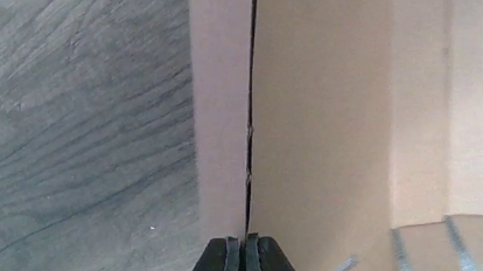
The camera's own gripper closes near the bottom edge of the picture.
### How much does the wrist need to advance for the fingertips to be even with the box at (400, 12)? Measure in cm. Leave out the unit.
15.8

### how much do we shift the wrist sideways to center the fingers on the box at (400, 12)
Measure in cm. Leave out the unit. Positive means right.
+8.1

